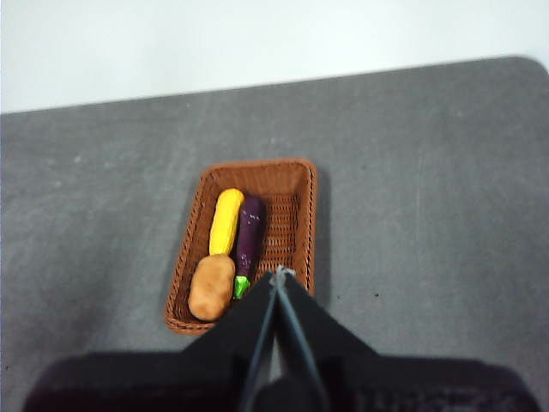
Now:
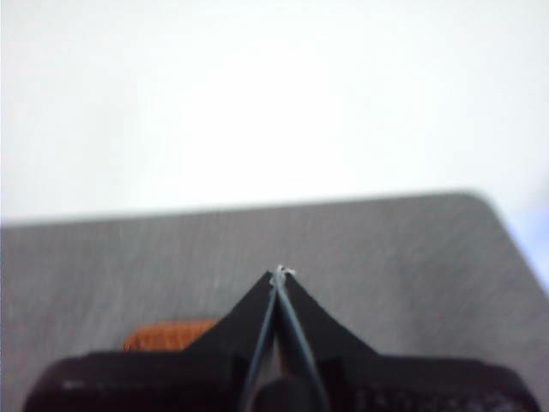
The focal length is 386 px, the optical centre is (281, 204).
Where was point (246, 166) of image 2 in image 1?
[298, 34]
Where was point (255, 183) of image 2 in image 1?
[306, 53]
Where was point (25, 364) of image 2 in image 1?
[124, 200]
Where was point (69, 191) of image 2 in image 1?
[142, 67]
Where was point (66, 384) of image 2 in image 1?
on the gripper
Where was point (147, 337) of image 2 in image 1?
[218, 174]
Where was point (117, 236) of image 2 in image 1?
[185, 107]
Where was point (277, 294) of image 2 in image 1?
on the gripper
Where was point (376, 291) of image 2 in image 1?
[417, 144]
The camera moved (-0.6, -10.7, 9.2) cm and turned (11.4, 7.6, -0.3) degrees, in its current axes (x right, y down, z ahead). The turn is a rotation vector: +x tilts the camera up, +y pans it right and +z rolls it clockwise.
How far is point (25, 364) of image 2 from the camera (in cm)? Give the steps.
Same point in image 1: (124, 200)
Lens distortion: small
Corrected for the turn = (124, 200) rotated by (-11.4, -7.6, 0.3) degrees = (57, 279)
Parallax in y = 279 - 364 = -85 px
Pixels from centre = 279 - 204 = 75 px
Depth = (focal length * move down - pixels from centre * move ahead) / parallax = (386 * (-10.7) - 75 * 9.2) / (-85) = (-4130.2 - 690) / (-85) = -4820.2 / (-85) = 56.7 cm
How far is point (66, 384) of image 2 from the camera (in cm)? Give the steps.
Same point in image 1: it moves with the camera, so can't triangulate
Estimated depth ~ 5.3 cm
